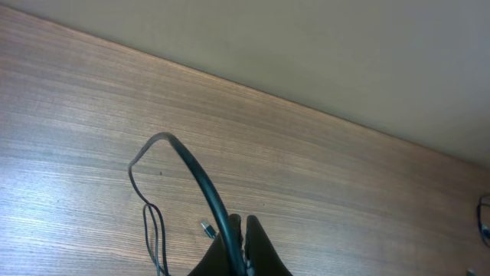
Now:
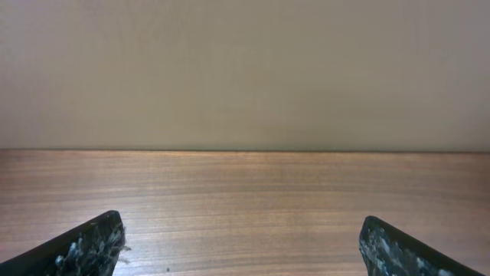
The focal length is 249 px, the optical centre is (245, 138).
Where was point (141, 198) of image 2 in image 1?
[137, 101]
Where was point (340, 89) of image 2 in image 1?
[356, 57]
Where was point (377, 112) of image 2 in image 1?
[370, 87]
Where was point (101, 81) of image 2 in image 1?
out of view
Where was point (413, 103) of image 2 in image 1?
[399, 90]
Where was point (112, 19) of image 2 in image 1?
out of view
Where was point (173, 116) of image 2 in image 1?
[194, 26]
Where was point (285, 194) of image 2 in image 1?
[273, 134]
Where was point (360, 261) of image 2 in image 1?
[320, 200]
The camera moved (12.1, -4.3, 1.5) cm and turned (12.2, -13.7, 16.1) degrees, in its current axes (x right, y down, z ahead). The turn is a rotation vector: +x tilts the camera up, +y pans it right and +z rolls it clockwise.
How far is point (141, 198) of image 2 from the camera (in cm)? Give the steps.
In image 1: (137, 101)
Lens distortion: small
Corrected for the turn = (137, 101) rotated by (-12.2, 13.7, -16.1) degrees = (203, 176)
Parallax in x = 203 - 141 = 62 px
Pixels from centre = 203 - 245 = -42 px
Depth = (focal length * move right - pixels from centre * move ahead) / parallax = (249 * 12.1 - (-42) * 1.5) / 62 = (3012.9 - (-63)) / 62 = 3075.9 / 62 = 49.6 cm
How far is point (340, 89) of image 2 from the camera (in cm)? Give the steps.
In image 1: (356, 57)
Lens distortion: small
Corrected for the turn = (356, 57) rotated by (-12.2, 13.7, -16.1) degrees = (404, 68)
Parallax in x = 404 - 340 = 64 px
Pixels from centre = 404 - 245 = 159 px
Depth = (focal length * move right - pixels from centre * move ahead) / parallax = (249 * 12.1 - 159 * 1.5) / 64 = (3012.9 - 238.5) / 64 = 2774.4 / 64 = 43.4 cm
